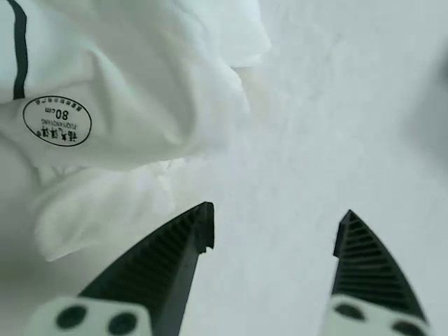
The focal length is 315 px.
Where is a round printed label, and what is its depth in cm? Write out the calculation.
Pixel: (58, 121)
Opposite edges: (51, 143), (62, 96)
Size in pixels = √((62 - 51)² + (143 - 96)²) = 48 px
True size ≈ 2.6 cm
Distance from the camera = focal length × true size / size in pixels = 315 × 2.6 / 48 = 17.1 cm
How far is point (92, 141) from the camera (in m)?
0.17
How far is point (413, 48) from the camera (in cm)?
18.4
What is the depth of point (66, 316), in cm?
7.2
